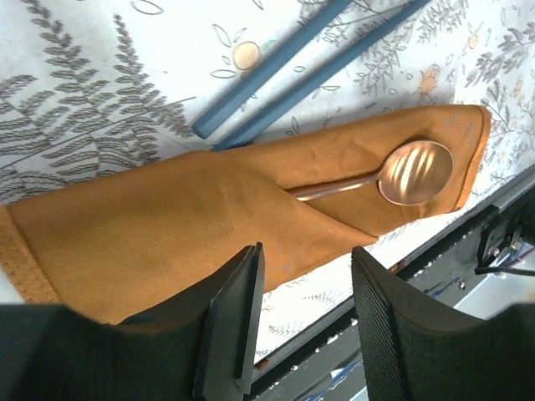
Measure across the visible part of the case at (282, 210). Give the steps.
Real span: about 26.2 cm
Opposite edges: (2, 269), (477, 170)
Span in the image = sqrt((477 - 2)^2 + (269 - 170)^2) = 485 px
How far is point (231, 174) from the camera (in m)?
0.157
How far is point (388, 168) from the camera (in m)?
0.220
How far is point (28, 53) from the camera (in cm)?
10.8
